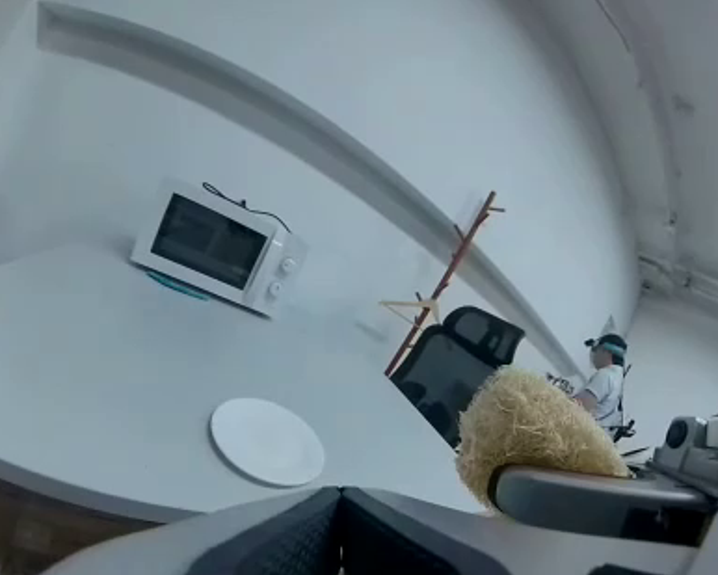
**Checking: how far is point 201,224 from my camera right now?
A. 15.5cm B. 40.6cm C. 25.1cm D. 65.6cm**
D.

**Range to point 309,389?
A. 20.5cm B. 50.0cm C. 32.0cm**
B.

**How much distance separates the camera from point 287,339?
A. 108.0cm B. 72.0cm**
B.

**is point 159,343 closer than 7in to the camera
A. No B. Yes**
A.

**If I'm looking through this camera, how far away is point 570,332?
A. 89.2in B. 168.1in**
A.

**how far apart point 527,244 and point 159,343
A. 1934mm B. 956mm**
A.

